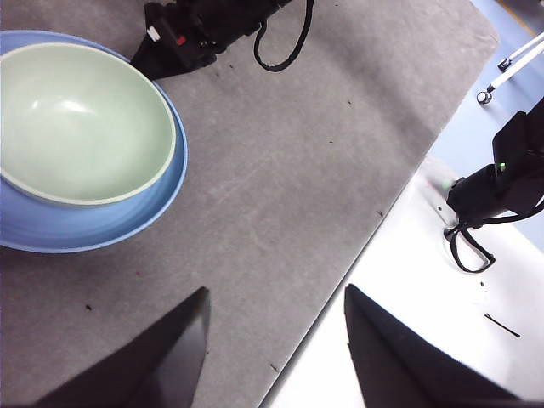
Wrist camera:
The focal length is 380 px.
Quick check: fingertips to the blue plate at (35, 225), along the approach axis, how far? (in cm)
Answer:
Roughly 13.0 centimeters.
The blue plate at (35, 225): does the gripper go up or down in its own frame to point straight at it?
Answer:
The gripper should go down.
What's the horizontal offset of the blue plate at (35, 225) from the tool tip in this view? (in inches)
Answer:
From here, 6.4 inches left.
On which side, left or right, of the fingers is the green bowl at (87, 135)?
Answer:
Going by the photo, left.
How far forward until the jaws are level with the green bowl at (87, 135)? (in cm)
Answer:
The green bowl at (87, 135) is 20.4 centimeters ahead.
